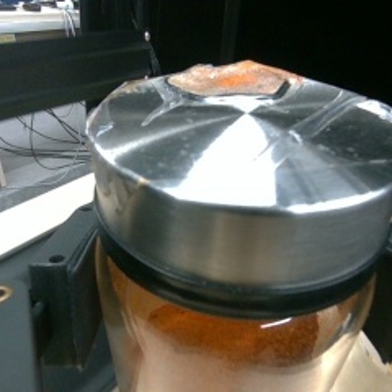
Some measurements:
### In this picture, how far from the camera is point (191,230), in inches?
about 2.4 in

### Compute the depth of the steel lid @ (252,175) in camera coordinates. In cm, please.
about 6.1 cm

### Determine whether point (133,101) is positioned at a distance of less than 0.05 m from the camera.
no

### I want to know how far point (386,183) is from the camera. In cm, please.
about 6.2 cm

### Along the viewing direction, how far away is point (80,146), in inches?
about 84.3 in

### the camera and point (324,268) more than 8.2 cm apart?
no

